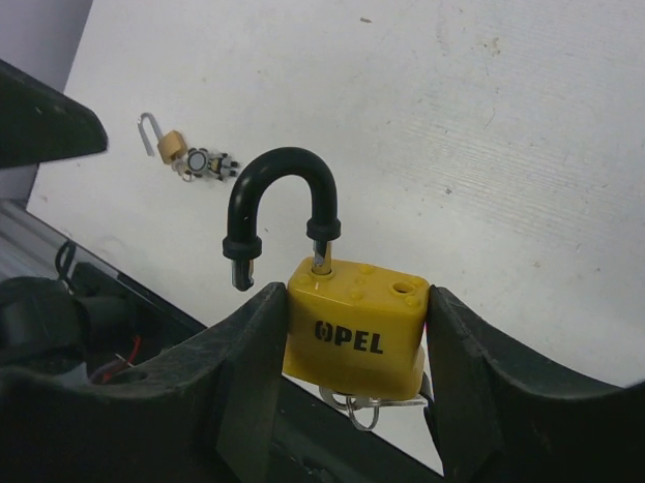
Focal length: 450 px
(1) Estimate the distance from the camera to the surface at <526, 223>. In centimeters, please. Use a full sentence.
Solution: The surface at <526, 223> has a depth from the camera of 34.7 cm.
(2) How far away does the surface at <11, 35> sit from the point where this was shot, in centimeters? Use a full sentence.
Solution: Measured from the camera, the surface at <11, 35> is 58.8 cm away.
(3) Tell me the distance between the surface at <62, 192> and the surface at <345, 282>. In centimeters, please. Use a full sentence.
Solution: A string stretched from the surface at <62, 192> to the surface at <345, 282> would measure 58.5 cm.
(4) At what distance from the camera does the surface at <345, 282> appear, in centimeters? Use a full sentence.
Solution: The surface at <345, 282> appears at a camera distance of 13.9 cm.
